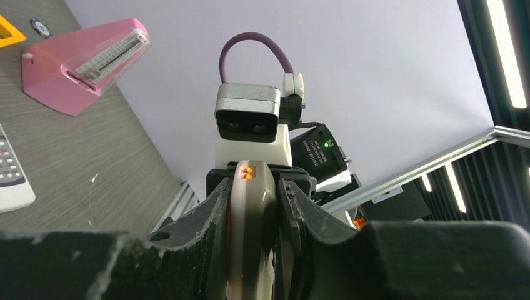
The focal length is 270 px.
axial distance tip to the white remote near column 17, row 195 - 8.4 cm
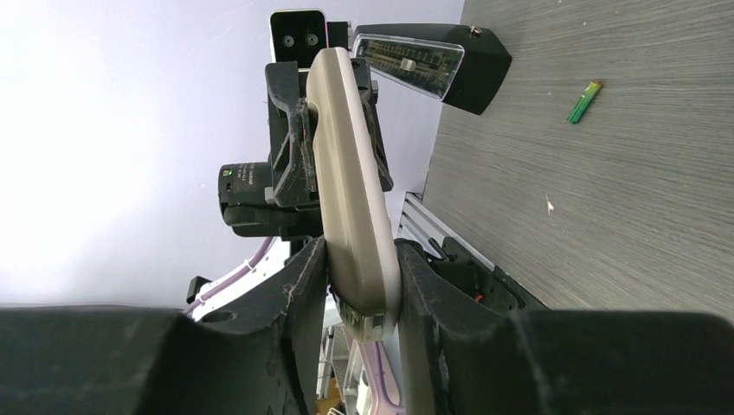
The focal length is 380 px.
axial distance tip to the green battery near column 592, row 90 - 22.8 cm
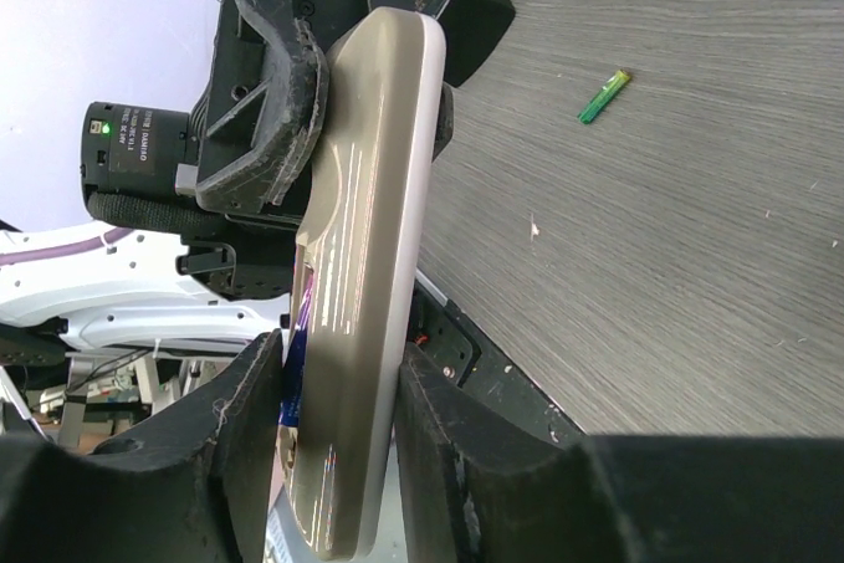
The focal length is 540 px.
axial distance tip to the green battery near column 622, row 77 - 26.9 cm
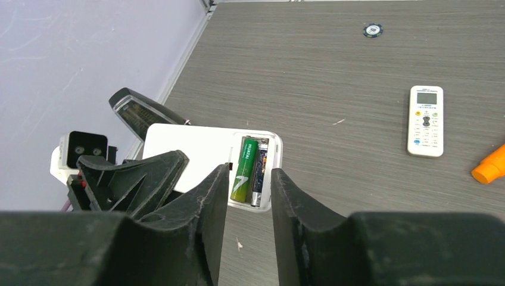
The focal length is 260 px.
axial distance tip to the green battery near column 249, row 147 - 2.7 cm
